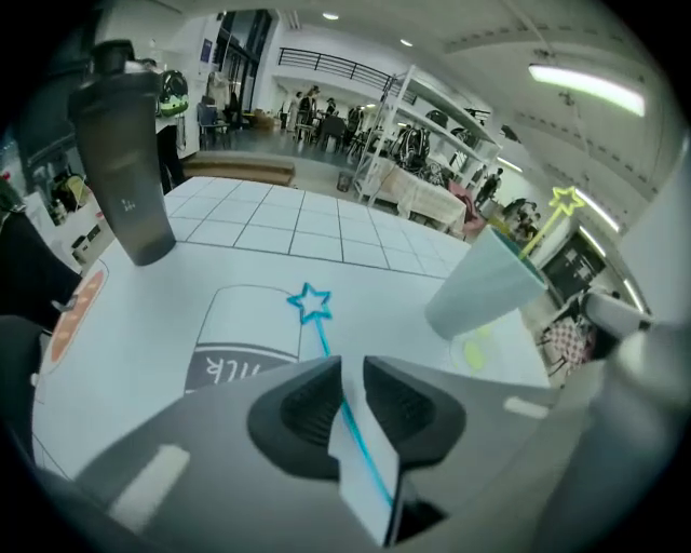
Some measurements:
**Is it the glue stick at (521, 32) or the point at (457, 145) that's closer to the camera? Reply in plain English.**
I don't see any glue stick in this image.

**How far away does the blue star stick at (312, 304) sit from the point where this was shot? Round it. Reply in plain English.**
In this image, the depth of the blue star stick at (312, 304) is roughly 16 cm.

